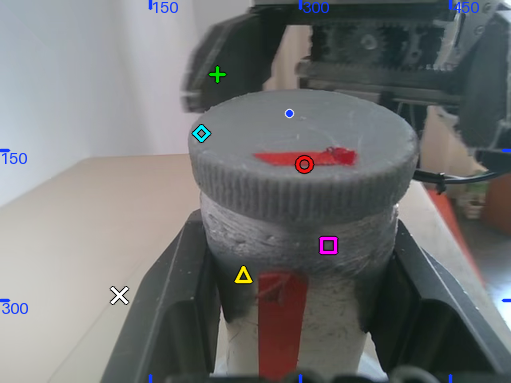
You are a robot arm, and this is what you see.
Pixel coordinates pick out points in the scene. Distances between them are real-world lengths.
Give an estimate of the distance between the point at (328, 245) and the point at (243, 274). 19 millimetres.
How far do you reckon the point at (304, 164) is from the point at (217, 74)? 52 millimetres.
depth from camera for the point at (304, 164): 55 millimetres.
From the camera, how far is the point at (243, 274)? 65 millimetres.
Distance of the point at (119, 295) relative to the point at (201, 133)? 346 millimetres.
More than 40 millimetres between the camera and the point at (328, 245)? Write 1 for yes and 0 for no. 1
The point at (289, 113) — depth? 72 millimetres.
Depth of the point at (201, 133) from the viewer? 65 millimetres.
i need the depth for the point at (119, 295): 352 millimetres.
